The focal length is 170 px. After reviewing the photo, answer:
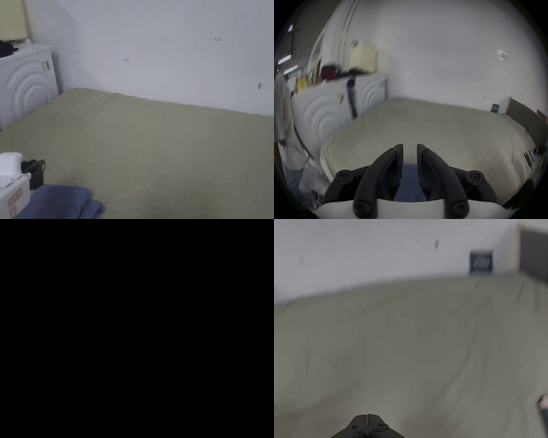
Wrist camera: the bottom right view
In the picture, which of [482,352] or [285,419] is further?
[482,352]

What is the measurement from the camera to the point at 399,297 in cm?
75.7

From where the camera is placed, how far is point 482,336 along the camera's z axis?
46.4 cm

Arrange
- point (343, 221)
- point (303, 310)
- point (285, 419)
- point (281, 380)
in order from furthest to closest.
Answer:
point (343, 221) → point (303, 310) → point (281, 380) → point (285, 419)

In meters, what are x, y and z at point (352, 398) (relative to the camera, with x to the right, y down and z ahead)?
(-0.122, 0.153, 0.323)

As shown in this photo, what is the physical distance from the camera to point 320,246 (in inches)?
38.42

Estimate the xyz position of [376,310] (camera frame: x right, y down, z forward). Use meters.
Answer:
(-0.138, -0.075, 0.665)

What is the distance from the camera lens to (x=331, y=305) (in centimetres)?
78.8

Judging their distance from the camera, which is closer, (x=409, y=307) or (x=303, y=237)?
(x=409, y=307)

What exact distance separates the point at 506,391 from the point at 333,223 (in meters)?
1.232

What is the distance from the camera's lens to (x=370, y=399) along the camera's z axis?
1.056ft

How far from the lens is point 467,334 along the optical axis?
1.569ft

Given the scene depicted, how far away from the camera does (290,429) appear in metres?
0.243

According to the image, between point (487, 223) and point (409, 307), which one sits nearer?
point (409, 307)

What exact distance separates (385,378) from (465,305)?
0.418m

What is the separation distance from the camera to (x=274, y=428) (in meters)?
0.235

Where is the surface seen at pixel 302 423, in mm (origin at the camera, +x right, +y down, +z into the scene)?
(-220, 202, 260)

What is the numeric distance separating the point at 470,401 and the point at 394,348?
0.240 m

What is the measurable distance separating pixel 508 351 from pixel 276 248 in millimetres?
1545

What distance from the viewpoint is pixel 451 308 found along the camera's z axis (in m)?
0.615

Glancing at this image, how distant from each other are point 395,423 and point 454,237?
1095 mm

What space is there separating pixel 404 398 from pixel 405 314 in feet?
1.115

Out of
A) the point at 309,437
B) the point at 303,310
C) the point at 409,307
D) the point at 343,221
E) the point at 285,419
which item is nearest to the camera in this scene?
the point at 309,437
